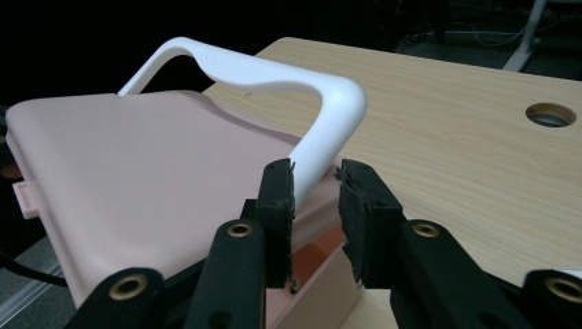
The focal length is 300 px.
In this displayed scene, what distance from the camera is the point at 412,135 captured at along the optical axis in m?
0.399

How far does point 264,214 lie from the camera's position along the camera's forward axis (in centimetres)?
7.2

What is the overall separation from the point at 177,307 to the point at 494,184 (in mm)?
359

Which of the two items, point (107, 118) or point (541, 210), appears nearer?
point (107, 118)

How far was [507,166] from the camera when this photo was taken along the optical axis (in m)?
0.334

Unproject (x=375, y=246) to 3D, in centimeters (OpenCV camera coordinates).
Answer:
(2.2, 2.1, 7.5)

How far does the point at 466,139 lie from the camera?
37.5 centimetres

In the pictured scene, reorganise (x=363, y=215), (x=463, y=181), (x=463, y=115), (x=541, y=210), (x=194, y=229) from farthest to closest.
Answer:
(x=463, y=115), (x=463, y=181), (x=541, y=210), (x=194, y=229), (x=363, y=215)

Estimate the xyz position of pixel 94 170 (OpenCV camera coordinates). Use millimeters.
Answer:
(-98, 3, 148)

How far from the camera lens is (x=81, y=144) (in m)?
0.174

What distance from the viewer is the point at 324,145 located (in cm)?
9.8

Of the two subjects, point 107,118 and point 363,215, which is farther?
point 107,118

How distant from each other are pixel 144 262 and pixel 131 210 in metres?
0.030

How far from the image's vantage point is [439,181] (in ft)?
1.118

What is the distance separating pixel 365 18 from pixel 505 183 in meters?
1.370

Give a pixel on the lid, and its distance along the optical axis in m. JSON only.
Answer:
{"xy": [136, 158], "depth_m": 0.164}

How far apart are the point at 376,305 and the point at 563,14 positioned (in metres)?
1.915

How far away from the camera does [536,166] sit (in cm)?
32.6
